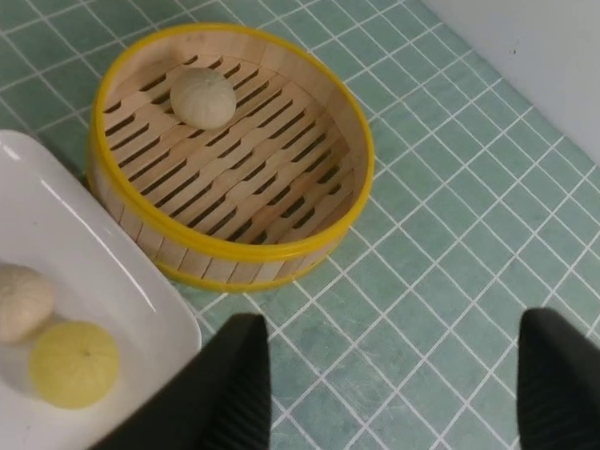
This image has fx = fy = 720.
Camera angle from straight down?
About 36°
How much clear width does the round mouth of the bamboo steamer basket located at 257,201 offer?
About 21.7 cm
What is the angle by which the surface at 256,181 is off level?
About 1°
